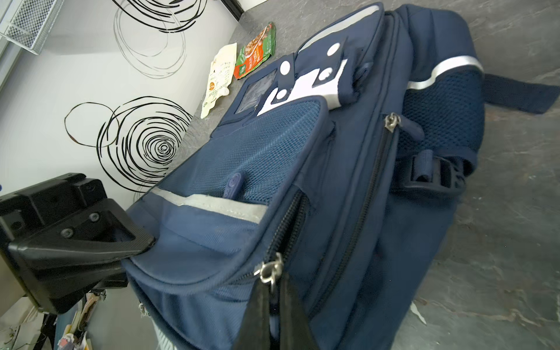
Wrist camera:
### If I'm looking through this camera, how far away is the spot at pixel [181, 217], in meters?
Roughly 0.175m.

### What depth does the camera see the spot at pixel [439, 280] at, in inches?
Somewhere near 7.0in.

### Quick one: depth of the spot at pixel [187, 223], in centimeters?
Estimated at 16.4cm.

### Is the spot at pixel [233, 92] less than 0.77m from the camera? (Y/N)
Y

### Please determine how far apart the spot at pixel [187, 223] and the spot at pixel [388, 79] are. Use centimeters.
Best guess: 20.4cm.

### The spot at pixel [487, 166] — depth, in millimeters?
Somewhere near 181mm.

